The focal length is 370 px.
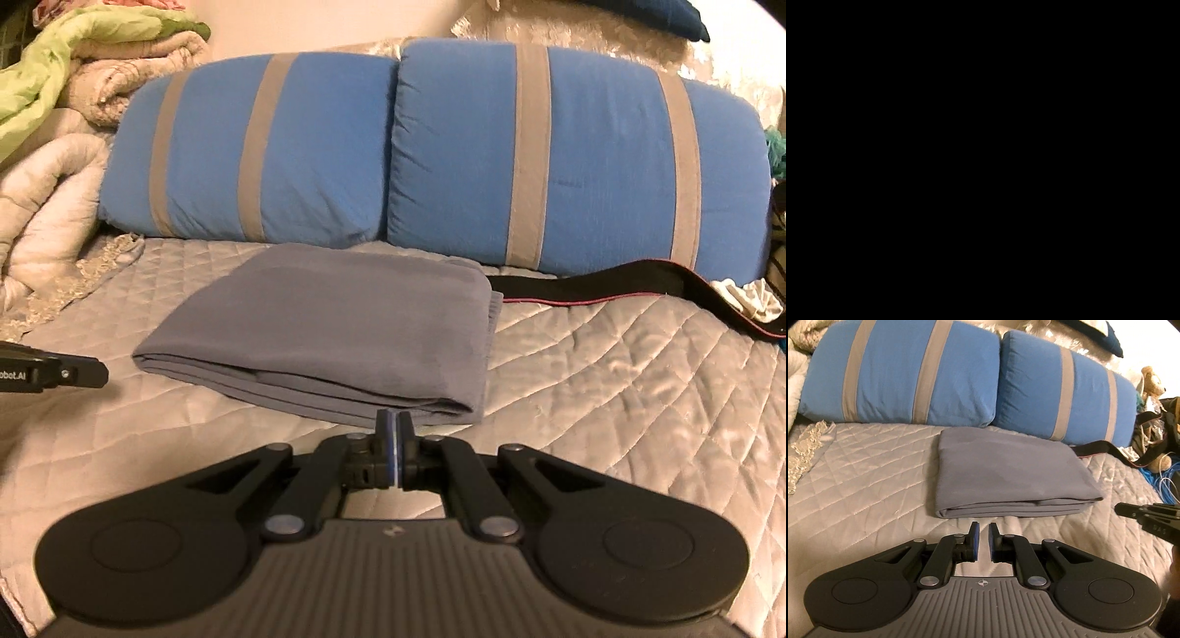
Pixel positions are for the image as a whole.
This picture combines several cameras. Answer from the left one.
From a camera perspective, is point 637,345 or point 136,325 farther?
point 136,325

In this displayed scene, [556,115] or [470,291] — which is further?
[556,115]

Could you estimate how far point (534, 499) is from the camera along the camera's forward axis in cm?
6.4

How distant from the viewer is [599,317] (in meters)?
0.342

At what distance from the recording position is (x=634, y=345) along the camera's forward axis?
0.981 feet

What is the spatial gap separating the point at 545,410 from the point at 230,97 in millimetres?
610

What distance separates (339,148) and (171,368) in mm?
363

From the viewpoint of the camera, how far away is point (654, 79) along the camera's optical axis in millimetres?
307

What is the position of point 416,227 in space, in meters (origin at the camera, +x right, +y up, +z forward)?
(0.034, 0.137, 0.468)

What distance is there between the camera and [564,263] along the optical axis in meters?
0.414

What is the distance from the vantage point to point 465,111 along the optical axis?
0.396 m

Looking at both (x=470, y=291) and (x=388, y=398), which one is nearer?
(x=388, y=398)

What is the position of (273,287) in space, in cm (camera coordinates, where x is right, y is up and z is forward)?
(-11.0, 4.2, 33.0)

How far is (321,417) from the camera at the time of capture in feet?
0.803

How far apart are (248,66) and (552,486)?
66.4cm

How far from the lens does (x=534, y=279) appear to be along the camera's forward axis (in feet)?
1.304

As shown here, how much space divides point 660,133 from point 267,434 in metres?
0.543

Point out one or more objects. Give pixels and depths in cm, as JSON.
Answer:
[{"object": "black strap", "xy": [615, 285], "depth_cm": 35.8}]
